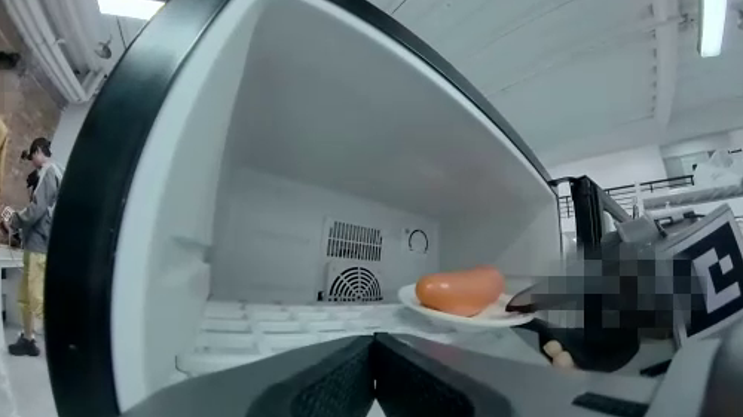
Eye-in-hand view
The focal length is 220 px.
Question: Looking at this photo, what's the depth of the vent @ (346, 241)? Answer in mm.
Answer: Around 295 mm.

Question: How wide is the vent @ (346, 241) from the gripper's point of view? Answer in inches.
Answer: roughly 1.9 in

